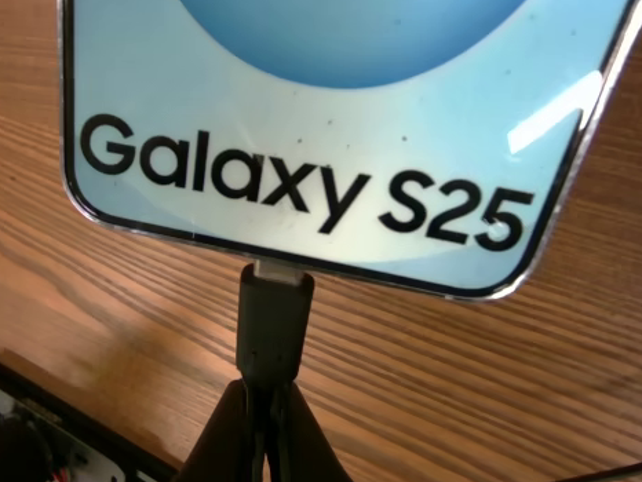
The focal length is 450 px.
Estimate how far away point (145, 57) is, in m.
0.064
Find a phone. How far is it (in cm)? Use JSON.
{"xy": [340, 132], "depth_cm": 6.3}
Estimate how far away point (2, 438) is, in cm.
35.1
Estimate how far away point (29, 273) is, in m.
0.388
